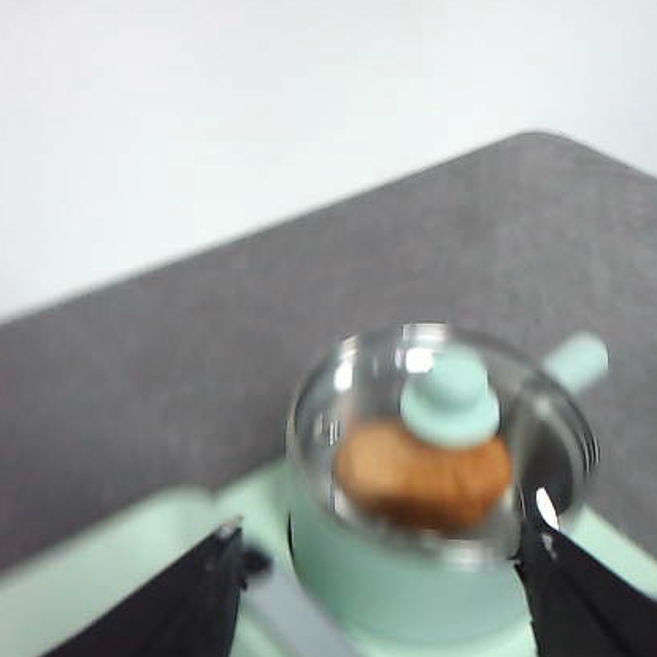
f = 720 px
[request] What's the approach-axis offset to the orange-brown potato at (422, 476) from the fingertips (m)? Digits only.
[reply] 0.212
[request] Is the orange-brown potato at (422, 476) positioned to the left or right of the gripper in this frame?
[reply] right
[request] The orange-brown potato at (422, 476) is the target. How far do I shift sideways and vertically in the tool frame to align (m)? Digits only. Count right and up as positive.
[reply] [0.019, -0.104]
